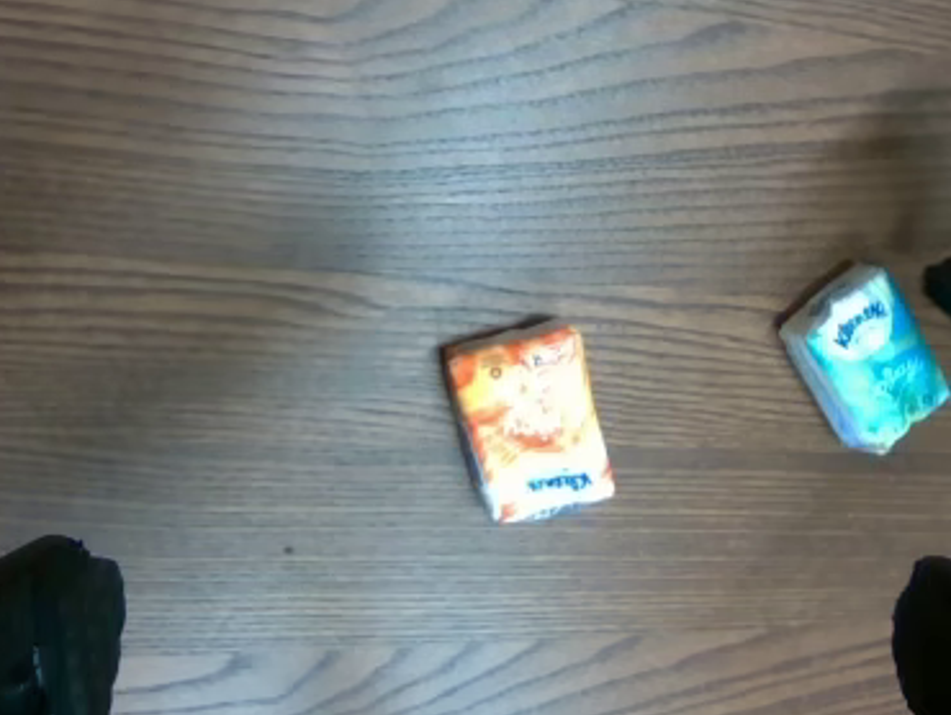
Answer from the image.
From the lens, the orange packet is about 32 cm away.
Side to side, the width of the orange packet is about 5 cm.
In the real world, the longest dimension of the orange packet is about 8 cm.
